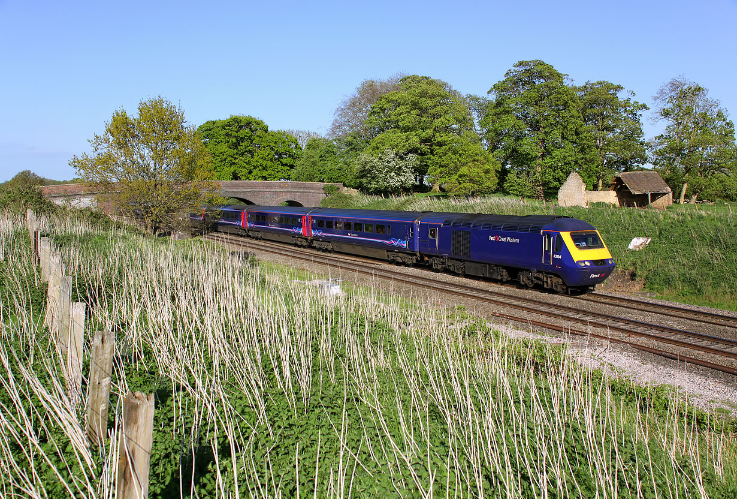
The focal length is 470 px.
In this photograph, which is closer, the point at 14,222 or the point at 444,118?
the point at 14,222

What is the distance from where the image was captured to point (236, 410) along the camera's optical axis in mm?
6418

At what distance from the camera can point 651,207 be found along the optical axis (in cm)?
2498

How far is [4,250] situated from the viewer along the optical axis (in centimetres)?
1475

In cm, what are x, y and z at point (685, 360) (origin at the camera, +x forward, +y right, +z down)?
(1023, 696, 243)

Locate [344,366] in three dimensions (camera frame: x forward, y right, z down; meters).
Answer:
(8.12, -0.41, 2.03)

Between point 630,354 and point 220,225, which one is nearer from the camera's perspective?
point 630,354

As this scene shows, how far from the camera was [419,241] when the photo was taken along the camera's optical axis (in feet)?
71.2

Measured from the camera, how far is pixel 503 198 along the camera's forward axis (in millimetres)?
31500

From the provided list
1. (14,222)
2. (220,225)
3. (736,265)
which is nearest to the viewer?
(736,265)

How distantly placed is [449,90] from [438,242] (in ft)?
151

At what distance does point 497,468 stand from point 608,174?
4716 cm

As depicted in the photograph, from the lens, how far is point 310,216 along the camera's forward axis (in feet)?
96.3

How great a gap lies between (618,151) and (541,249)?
34.5m

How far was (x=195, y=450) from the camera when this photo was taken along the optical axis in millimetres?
5574

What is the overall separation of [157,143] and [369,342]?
19.2 metres

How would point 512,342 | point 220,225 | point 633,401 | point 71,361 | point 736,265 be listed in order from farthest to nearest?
point 220,225, point 736,265, point 512,342, point 633,401, point 71,361

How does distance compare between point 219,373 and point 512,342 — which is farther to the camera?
point 512,342

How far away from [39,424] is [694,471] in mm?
7752

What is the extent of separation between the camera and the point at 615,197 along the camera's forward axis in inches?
1628

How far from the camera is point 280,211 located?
3278 centimetres

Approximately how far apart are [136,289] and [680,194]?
44.8 meters

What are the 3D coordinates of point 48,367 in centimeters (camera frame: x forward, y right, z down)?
(601, -414, 152)
